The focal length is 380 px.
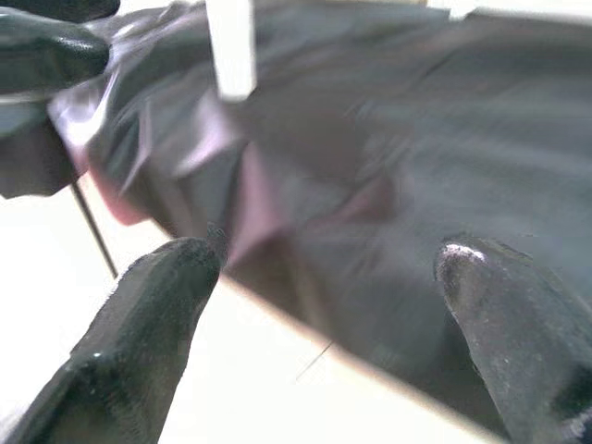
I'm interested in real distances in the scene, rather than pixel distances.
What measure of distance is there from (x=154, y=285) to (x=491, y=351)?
7.1cm

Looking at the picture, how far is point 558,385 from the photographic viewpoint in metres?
0.06

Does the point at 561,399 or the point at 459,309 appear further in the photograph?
the point at 459,309

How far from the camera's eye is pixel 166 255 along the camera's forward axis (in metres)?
0.08

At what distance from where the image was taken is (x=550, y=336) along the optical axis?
63mm

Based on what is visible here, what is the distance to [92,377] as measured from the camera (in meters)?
0.06

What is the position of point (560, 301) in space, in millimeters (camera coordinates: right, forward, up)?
(48, 67, -15)

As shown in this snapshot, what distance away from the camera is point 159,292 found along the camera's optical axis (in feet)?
0.24

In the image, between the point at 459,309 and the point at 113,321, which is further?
the point at 459,309

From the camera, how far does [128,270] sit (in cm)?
7.5

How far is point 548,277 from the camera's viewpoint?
74mm

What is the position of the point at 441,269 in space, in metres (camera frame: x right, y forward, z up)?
(0.039, 0.100, -0.014)

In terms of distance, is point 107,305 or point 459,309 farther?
point 459,309

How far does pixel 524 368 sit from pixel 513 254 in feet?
0.08

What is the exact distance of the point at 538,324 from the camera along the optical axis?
0.07m

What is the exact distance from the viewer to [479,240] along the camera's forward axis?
9.1 cm

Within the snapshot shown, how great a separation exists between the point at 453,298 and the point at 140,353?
0.07 meters

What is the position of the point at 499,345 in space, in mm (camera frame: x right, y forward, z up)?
(42, 76, -27)

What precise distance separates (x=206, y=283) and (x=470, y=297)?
0.209ft
